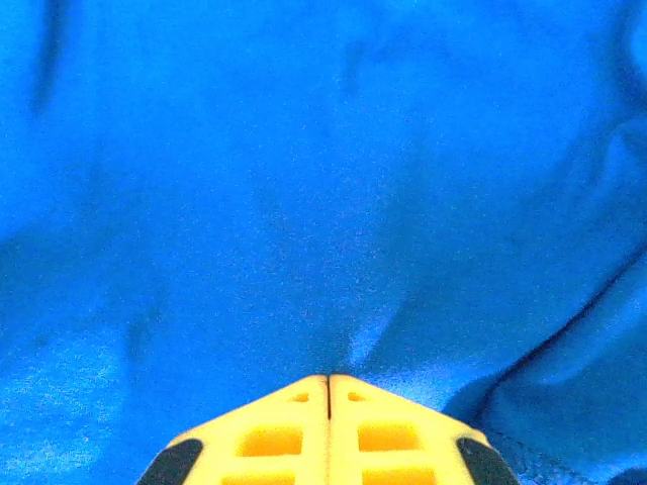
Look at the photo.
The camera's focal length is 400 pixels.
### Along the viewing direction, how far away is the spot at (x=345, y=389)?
Depth: 8.1 centimetres.

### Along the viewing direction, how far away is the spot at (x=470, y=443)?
Depth: 6.2 centimetres.

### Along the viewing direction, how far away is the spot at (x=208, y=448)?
Depth: 6.1 centimetres.

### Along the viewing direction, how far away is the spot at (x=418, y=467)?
Depth: 5.7 centimetres.

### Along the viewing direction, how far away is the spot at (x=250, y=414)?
Depth: 7.2 centimetres.

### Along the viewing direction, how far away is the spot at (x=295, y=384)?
Depth: 8.4 centimetres.

